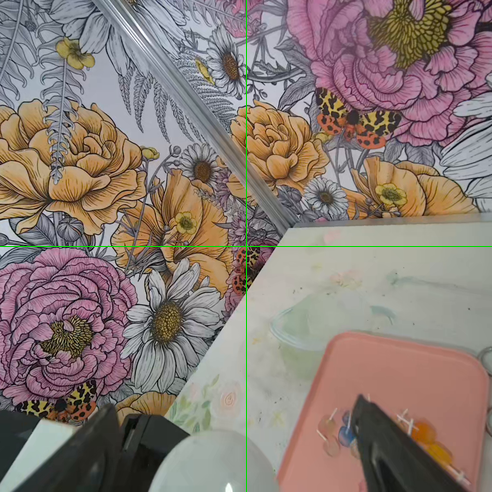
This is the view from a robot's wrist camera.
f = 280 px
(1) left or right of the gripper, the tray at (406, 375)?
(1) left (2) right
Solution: 2
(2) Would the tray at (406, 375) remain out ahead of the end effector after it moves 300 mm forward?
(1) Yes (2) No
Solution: 2
